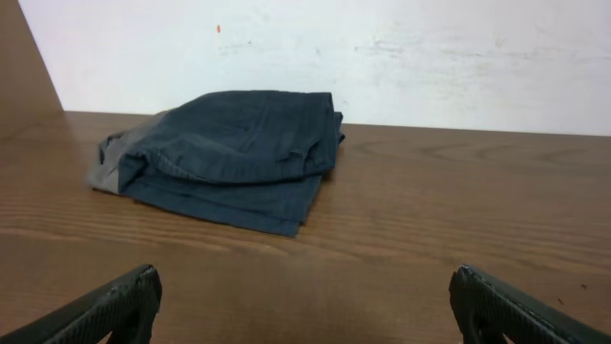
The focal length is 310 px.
What's the depth of point (189, 271) in this frame? -> 11.7 inches.
What's the depth of point (164, 291) in this frame? -> 11.0 inches.
What's the depth of point (75, 158) in this frame? -> 18.8 inches.
What's the depth of point (596, 271) in this frame? -> 12.1 inches.
What's the depth of point (330, 102) in this frame? -> 19.4 inches.
What's the depth of point (221, 48) in this frame? -> 21.4 inches.
